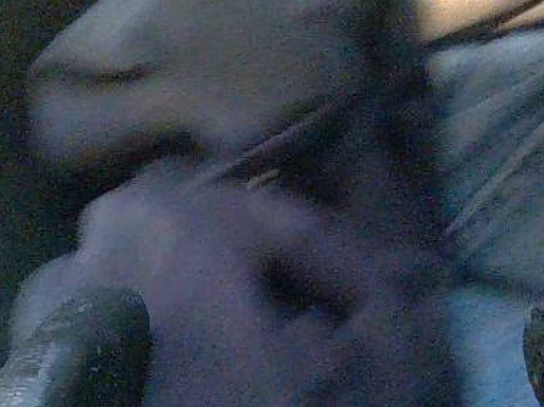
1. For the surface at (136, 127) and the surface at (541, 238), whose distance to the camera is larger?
The surface at (541, 238).
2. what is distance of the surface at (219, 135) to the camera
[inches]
6.8 inches.
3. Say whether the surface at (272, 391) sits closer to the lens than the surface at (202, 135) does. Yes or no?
Yes.
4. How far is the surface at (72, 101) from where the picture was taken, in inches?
7.8 inches.
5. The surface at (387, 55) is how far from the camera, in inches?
7.9 inches.
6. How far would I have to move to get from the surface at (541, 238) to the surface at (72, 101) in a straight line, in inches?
7.0 inches.
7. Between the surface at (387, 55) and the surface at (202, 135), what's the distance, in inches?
2.8 inches.
